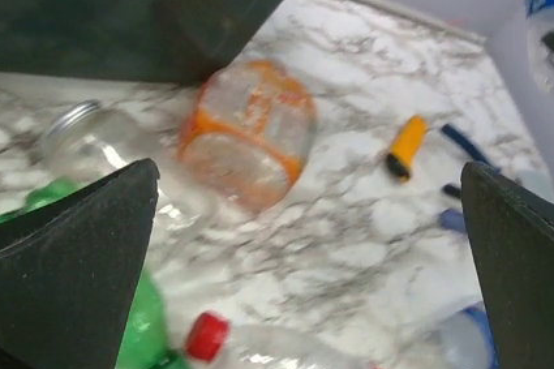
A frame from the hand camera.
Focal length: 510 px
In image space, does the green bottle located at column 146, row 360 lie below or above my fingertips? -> The green bottle located at column 146, row 360 appears below the fingertips in the frame.
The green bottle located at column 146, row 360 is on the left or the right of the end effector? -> In this image, the green bottle located at column 146, row 360 sits on the gripper's left.
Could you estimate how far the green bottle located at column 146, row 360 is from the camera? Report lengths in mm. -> The depth of the green bottle located at column 146, row 360 is 327 millimeters.
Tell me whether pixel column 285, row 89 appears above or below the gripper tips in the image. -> In the image, pixel column 285, row 89 is above the gripper tips.
